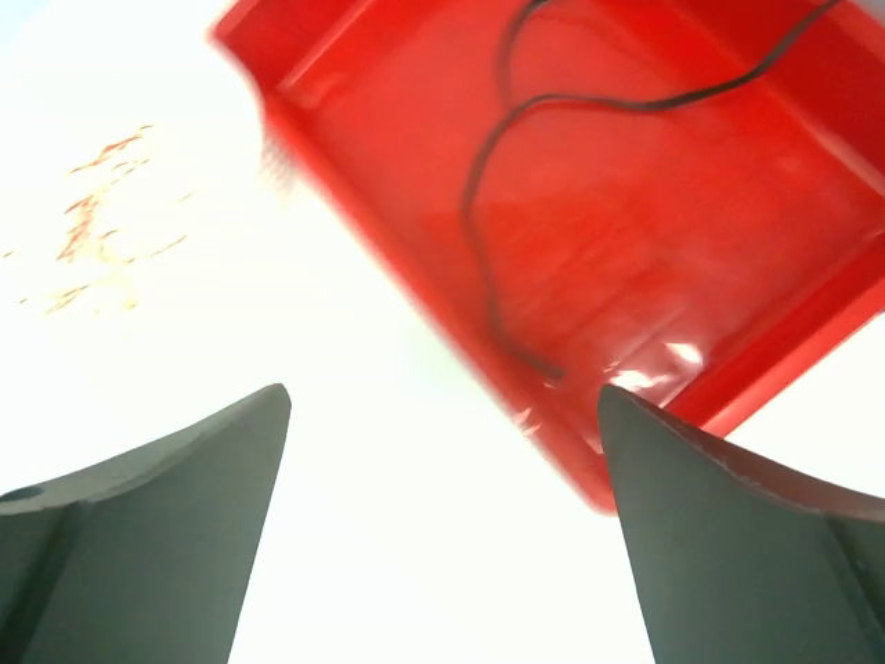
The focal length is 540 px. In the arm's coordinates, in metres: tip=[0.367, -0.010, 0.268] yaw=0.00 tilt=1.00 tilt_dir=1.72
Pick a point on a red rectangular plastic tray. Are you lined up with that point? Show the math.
Red rectangular plastic tray: at (686, 252)
Spot straight below the gripper: (511, 397)
Gap right in the picture ~ 0.117 m
Gap up in the picture ~ 0.101 m
Picture right, in the arm's axes = (cos(yaw), sin(yaw)) = (cos(0.00), sin(0.00)) = (1.000, 0.000)
Picture up, in the arm's axes = (-sin(yaw), cos(yaw)) = (0.000, 1.000)
Move = gap right * picture right + gap up * picture up = 0.117 * (1.000, 0.000) + 0.101 * (0.000, 1.000) = (0.117, 0.101) m
New position = tip + move = (0.367, -0.010) + (0.117, 0.101) = (0.484, 0.091) m
Distance to move = sqrt(0.117**2 + 0.101**2) = 0.155 m
Lined up (within 0.02 m)? 0.155 >= 0.02, so no
